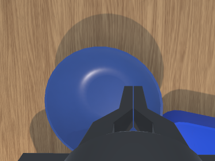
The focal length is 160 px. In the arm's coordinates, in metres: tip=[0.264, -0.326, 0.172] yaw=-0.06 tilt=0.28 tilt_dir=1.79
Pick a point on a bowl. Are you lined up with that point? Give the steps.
Bowl: pixel (94, 90)
Where the gripper would land: (139, 70)
Gap right in the image ~ -0.068 m
Gap up in the image ~ -0.037 m
Image right, in the arm's axes = (cos(yaw), sin(yaw)) = (cos(-0.06), sin(-0.06)) = (0.998, -0.060)
Image up, in the arm's axes = (-sin(yaw), cos(yaw)) = (0.060, 0.998)
Move = gap right * image right + gap up * image up = -0.068 * (0.998, -0.060) + (-0.037) * (0.060, 0.998) = (-0.070, -0.033) m
New position = tip + move = (0.264, -0.326) + (-0.070, -0.033) = (0.194, -0.359) m
Distance to move = sqrt((-0.070)**2 + (-0.033)**2) = 0.077 m
Lined up (within 0.02 m)? 0.077 >= 0.02, so no
